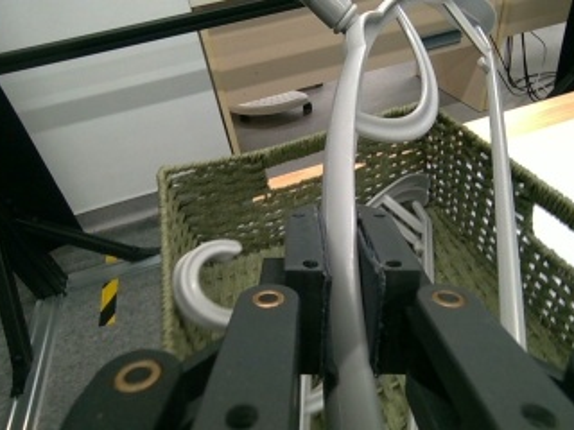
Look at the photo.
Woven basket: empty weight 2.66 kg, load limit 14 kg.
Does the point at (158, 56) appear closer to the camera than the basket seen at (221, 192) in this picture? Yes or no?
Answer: no
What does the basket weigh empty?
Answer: 2.66 kg
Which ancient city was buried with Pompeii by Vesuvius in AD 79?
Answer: Herculaneum
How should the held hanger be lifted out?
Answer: Keep a firm grip and raise it slowly so it doesn't snag on the other hangers or the basket rim.
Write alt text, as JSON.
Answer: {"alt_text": "A black robot gripper holds a light grey plastic hanger above a green woven basket with more hangers inside."}
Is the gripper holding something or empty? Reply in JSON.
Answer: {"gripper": "holding something"}
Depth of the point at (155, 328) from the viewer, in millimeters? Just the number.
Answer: 1126
